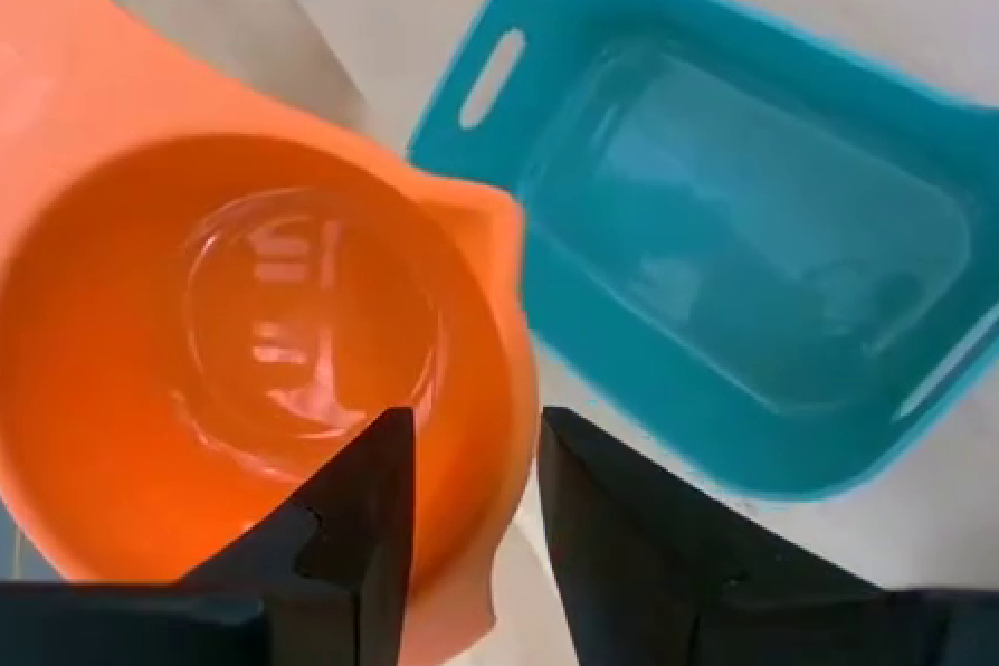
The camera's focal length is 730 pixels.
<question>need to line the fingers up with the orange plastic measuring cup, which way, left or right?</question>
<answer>For the orange plastic measuring cup, it's left.</answer>
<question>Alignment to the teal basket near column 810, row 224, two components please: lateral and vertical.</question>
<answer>Shift it 109 mm right and 6 mm up.</answer>
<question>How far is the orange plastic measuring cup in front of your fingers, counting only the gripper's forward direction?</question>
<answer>About 20 mm, forward only.</answer>
